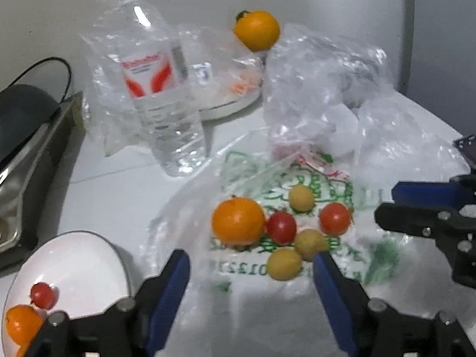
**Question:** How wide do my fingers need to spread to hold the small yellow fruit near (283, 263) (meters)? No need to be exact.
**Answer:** 0.03 meters.

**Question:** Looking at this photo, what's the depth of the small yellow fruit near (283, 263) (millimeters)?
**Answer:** 179 millimeters.

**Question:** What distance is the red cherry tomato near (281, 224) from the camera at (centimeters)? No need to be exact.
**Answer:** 20 centimeters.

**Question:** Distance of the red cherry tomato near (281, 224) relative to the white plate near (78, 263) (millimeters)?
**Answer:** 204 millimeters.

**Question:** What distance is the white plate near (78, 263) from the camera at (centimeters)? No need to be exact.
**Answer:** 20 centimeters.

